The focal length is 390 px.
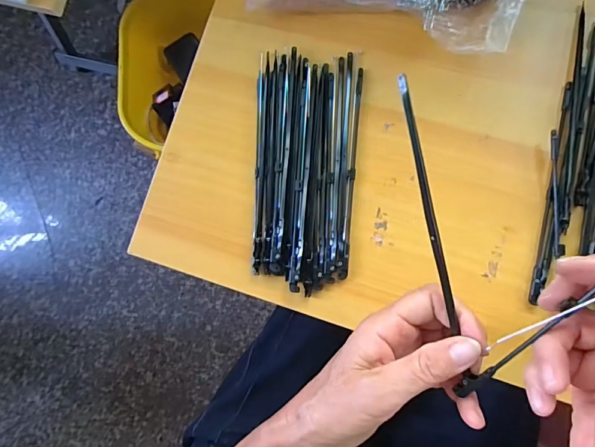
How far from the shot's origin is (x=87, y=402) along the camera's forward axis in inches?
34.98

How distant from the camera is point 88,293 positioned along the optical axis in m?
0.917

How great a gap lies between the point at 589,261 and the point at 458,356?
0.083 meters

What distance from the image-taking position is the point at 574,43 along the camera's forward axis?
30.3 cm

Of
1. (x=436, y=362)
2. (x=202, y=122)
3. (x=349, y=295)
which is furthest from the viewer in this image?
(x=202, y=122)

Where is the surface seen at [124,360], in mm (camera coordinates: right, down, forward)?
(-375, 301, 889)

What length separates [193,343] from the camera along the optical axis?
0.873m

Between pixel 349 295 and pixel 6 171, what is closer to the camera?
pixel 349 295

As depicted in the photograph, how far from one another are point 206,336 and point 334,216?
2.117 ft

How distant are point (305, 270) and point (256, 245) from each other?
0.155ft

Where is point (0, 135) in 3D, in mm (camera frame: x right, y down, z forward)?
(-709, -211, 1001)

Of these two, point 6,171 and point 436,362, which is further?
point 6,171

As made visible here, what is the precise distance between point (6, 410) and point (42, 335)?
0.173 meters

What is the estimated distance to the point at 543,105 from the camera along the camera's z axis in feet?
0.998

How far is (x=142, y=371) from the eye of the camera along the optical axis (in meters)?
0.873

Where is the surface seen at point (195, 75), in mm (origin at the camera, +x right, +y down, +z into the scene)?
(-90, -132, 361)

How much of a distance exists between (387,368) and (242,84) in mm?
262

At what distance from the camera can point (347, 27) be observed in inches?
13.58

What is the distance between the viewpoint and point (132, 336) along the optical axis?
0.892 metres

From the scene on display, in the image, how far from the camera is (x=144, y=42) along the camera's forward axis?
1.898 ft

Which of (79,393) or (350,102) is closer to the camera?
(350,102)

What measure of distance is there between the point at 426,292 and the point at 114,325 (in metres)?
0.851

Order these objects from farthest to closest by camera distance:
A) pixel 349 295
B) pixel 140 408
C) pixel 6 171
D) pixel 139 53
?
1. pixel 6 171
2. pixel 140 408
3. pixel 139 53
4. pixel 349 295
